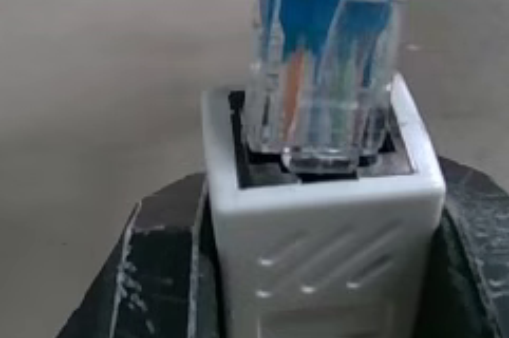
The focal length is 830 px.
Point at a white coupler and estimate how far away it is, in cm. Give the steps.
Pixel: (324, 279)
Edges: (218, 258), (430, 239)
Apparent size = √((430 - 218)² + (258 - 239)²) = 213 px
True size ≈ 2.0 cm
Distance = focal length · true size / apparent size = 830 · 2.0 / 213 = 7.8 cm
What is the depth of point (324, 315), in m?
0.082
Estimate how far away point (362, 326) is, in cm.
8.3
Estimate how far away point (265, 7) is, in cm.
7.4
